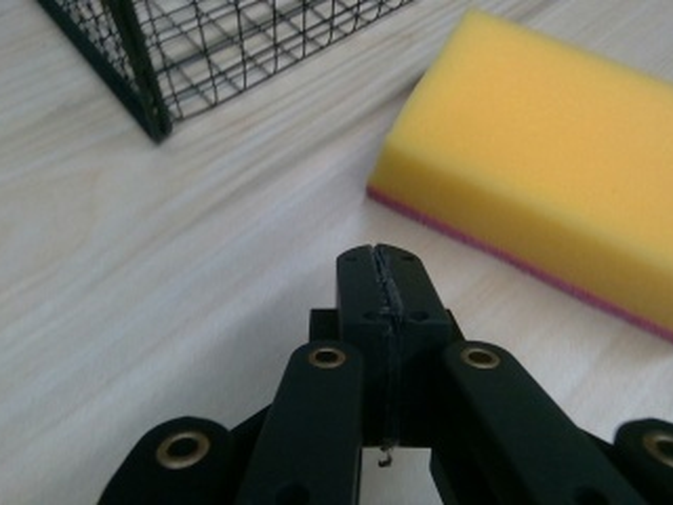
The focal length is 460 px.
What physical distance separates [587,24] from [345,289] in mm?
191

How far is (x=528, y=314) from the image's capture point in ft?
0.46

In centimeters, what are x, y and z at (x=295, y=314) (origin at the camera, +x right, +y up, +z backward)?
(-1.2, -1.8, -13.4)

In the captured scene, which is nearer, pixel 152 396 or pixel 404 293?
pixel 404 293

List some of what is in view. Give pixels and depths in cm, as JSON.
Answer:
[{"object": "sponge", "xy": [583, 179], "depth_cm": 12.6}]

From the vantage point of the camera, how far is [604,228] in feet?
0.39

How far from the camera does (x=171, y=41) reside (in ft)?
0.58

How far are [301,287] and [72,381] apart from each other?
2.65 inches

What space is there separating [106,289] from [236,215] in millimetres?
44

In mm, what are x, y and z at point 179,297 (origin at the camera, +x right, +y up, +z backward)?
(-46, -13, -134)

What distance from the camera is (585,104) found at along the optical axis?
0.451 ft

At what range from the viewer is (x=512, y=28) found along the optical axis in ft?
0.49

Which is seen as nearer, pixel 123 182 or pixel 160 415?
pixel 160 415

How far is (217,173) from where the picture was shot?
15.3cm

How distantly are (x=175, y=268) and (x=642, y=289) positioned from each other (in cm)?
13.4

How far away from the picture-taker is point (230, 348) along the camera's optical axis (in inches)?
5.07

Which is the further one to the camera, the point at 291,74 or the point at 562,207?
the point at 291,74

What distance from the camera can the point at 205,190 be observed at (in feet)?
0.49
